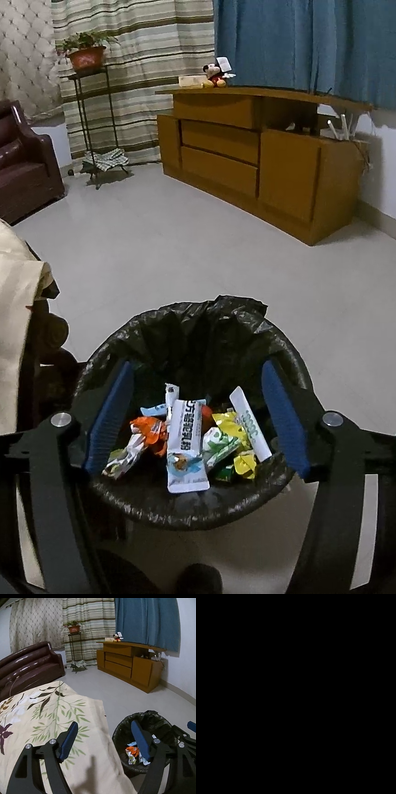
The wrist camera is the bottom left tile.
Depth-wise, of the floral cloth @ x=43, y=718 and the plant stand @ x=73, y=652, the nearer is the floral cloth.
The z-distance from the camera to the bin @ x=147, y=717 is 0.34 m.
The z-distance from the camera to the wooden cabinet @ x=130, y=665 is 1.34 m.
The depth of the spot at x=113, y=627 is 1.82 m.
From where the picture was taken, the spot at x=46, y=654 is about 1.99 m away.
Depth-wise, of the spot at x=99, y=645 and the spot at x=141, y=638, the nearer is the spot at x=141, y=638.
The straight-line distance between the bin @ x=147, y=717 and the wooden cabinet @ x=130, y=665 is 1.19 m.
